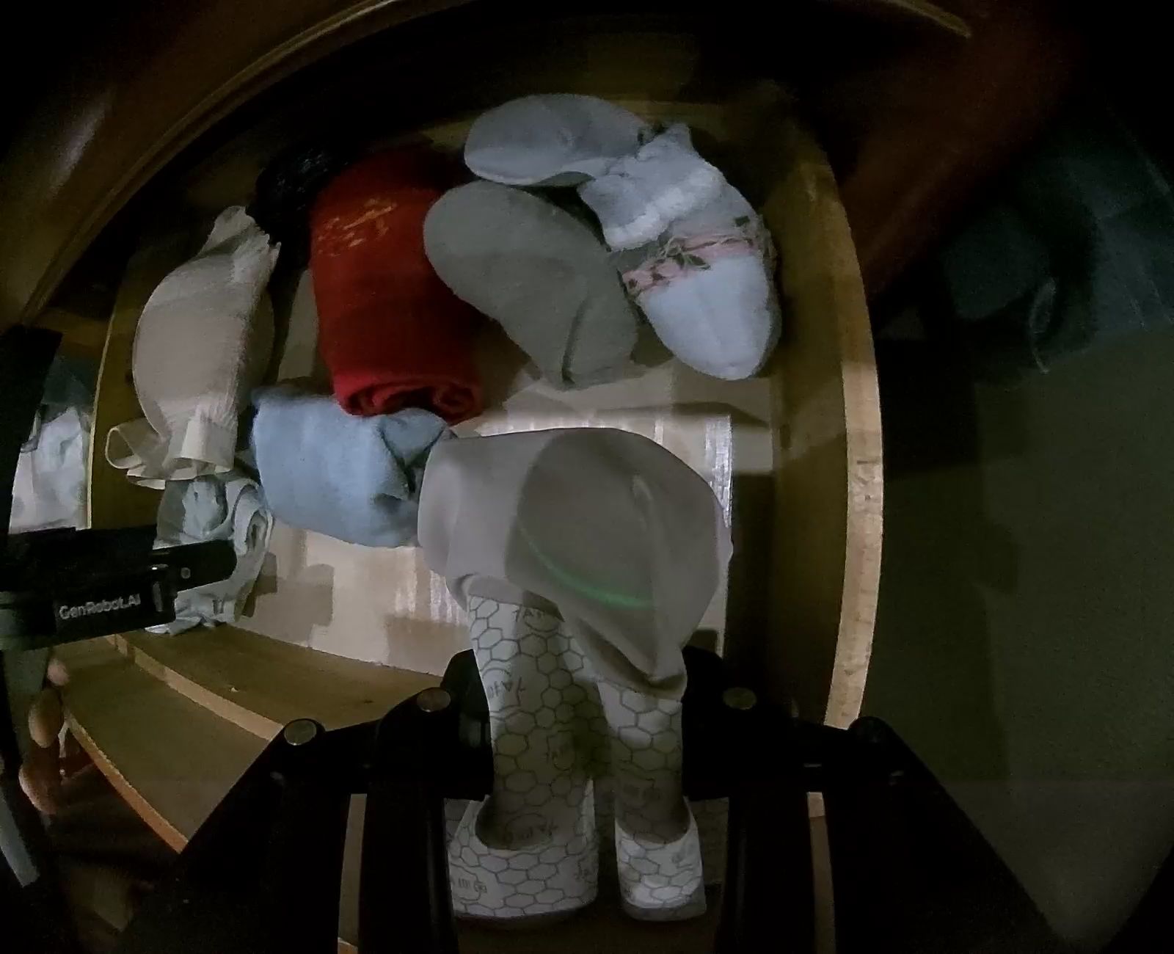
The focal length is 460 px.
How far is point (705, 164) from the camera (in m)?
0.102
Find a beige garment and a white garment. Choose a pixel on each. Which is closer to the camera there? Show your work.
Beige garment: at (588, 521), depth: about 8.5 cm
White garment: at (205, 508), depth: about 15.2 cm
Compare the depths: 8.5 < 15.2
Closer: beige garment
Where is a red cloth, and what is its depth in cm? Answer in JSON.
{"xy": [393, 329], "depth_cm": 13.0}
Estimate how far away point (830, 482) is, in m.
0.103
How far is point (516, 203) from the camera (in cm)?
10.7
